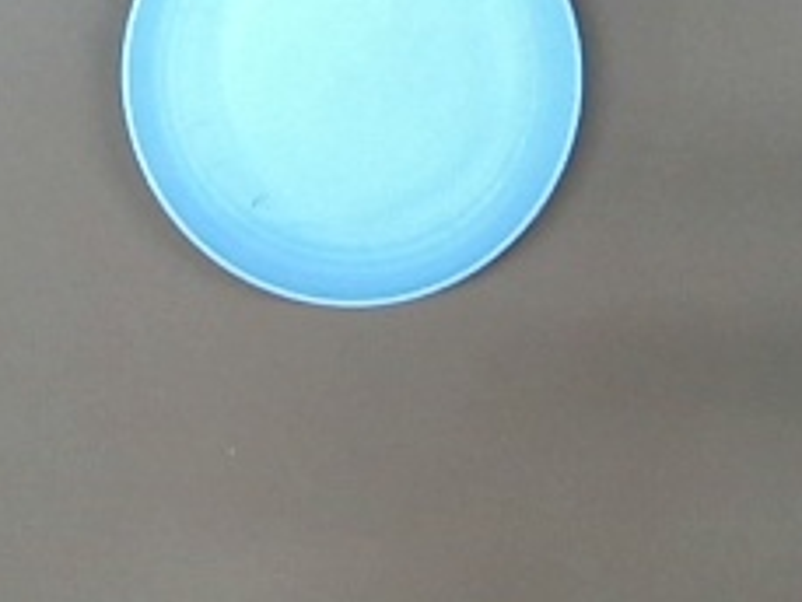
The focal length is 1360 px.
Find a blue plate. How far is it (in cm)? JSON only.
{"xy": [348, 75], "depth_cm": 60.4}
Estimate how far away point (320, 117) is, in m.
0.61
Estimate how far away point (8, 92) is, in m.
0.62
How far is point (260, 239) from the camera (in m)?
0.61
